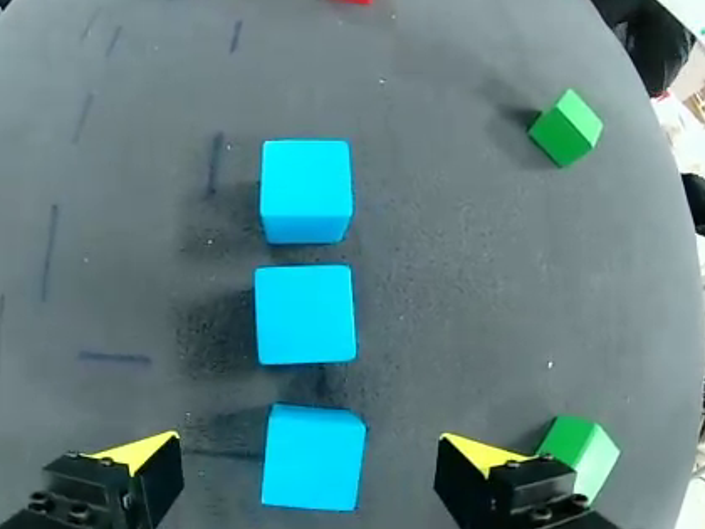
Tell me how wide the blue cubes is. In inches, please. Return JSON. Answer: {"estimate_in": 1.2}
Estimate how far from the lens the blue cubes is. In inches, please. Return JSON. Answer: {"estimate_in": 4.2}
